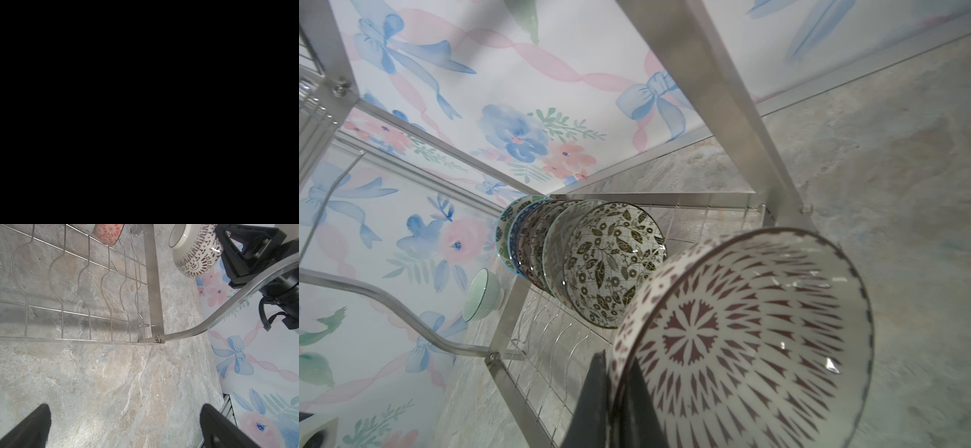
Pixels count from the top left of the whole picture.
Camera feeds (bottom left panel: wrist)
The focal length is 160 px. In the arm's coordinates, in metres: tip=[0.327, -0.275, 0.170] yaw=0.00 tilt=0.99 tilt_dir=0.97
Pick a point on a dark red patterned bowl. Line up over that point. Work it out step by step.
Dark red patterned bowl: at (197, 245)
Spot straight below the gripper: (48, 392)
Gap right in the picture ~ 0.149 m
Gap up in the picture ~ 0.202 m
Picture right, in the arm's axes = (cos(yaw), sin(yaw)) = (cos(0.00), sin(0.00)) = (1.000, 0.000)
Picture up, in the arm's axes = (-sin(yaw), cos(yaw)) = (0.000, 1.000)
Move = gap right * picture right + gap up * picture up = 0.149 * (1.000, 0.000) + 0.202 * (0.000, 1.000) = (0.149, 0.202) m
Goal = tip + move = (0.327, -0.275) + (0.149, 0.202) = (0.476, -0.073) m
Distance to move = sqrt(0.149**2 + 0.202**2) = 0.251 m
Lined up to begin with (within 0.02 m)? 0.251 >= 0.02, so no
